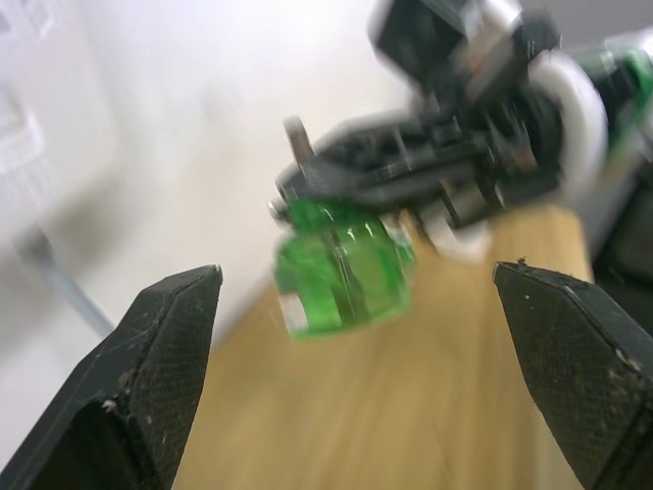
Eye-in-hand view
The point at 430,455 has a depth from the camera of 25.2 cm.
Comparing the point at 179,378 with the point at 327,306, the object at greater depth is the point at 327,306.
The point at 569,152 lies at roughly 14.8 cm from the camera.
